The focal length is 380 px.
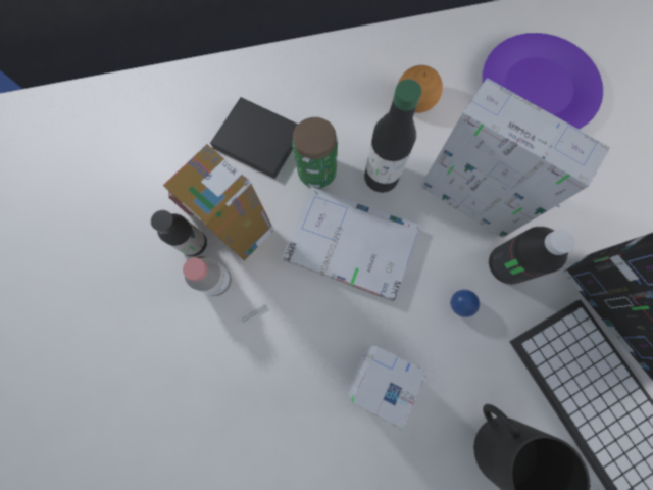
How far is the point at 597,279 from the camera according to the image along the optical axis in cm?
54.9

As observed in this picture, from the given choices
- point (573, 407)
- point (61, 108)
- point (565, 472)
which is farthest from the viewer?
point (61, 108)

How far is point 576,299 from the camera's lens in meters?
0.598

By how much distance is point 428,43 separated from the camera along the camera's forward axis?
2.360 ft

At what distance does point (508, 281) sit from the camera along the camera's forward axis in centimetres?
58.7

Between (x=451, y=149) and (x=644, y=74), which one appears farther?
(x=644, y=74)

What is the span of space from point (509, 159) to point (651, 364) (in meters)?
0.385

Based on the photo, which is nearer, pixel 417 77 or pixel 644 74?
pixel 417 77

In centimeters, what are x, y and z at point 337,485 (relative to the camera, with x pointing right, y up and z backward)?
(1.5, -34.0, -53.7)

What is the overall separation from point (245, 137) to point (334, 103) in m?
0.174

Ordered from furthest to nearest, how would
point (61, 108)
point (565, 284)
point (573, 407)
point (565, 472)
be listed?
point (61, 108), point (565, 284), point (573, 407), point (565, 472)

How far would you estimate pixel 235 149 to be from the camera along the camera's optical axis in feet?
2.110

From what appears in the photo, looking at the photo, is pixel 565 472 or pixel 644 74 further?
pixel 644 74

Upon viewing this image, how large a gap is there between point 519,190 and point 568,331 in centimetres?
24.4

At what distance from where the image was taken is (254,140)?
2.124ft

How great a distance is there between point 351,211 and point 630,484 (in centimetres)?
54.6

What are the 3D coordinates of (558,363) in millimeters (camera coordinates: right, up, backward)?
(342, -175, -558)

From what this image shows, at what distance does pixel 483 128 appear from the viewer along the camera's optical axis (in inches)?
17.29

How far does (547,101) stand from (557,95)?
24 millimetres

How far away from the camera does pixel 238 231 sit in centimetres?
51.1

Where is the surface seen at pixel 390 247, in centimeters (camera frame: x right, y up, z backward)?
(10.1, -0.4, -60.2)

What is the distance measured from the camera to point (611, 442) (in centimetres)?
53.5

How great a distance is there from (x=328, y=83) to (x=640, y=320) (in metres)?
0.613
